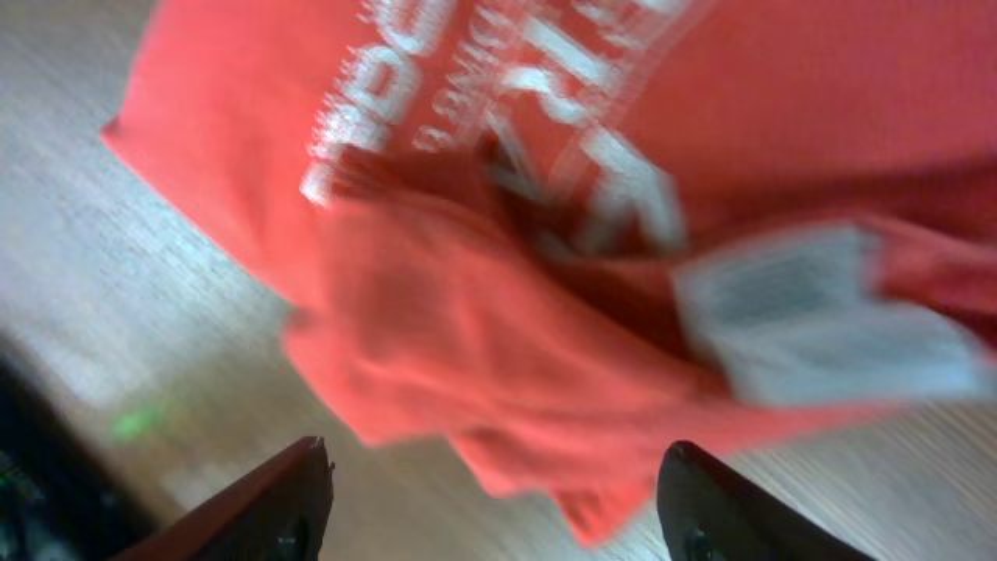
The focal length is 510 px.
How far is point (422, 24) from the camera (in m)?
0.15
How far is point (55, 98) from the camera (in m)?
0.23
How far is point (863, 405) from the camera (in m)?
0.14
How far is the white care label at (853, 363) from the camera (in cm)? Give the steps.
True size ≈ 2.4 cm
Edges: (852, 307), (855, 399)
Apparent size = sqrt((855 - 852)^2 + (399 - 307)^2) = 92 px
Depth = focal length * true size / apparent size = 510 * 2.4 / 92 = 13.3 cm
